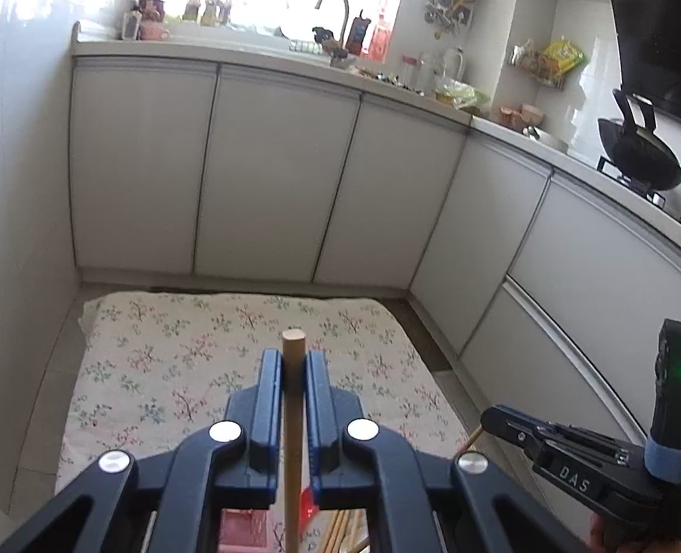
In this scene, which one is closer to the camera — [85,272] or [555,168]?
[555,168]

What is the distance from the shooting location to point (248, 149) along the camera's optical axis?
0.880m

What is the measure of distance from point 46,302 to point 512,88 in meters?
1.803

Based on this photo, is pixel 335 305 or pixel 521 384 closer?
pixel 335 305

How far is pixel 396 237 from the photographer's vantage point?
1.197m

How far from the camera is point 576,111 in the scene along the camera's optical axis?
1139 mm

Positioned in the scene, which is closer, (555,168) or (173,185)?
(555,168)

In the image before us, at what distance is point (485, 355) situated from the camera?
3.159 ft

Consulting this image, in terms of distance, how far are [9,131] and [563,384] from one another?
4.159 ft

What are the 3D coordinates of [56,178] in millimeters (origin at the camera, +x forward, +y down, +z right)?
(656, -246, -693)

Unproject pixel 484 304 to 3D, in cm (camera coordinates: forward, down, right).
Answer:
(99.2, 8.1, 42.3)

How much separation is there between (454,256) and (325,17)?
0.958m

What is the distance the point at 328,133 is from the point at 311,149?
0.063 meters

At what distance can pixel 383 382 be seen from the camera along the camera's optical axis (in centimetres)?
58.4

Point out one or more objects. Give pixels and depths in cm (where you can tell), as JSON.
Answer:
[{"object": "pink perforated basket", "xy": [242, 540], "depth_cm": 29.8}, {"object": "wok", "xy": [642, 161]}, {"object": "wooden chopstick", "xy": [293, 464], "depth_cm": 10.8}, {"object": "low table", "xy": [204, 347], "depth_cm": 52.7}]

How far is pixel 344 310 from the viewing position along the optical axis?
2.310 ft

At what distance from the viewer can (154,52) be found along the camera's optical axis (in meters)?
0.647

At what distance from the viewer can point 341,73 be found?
0.834 meters
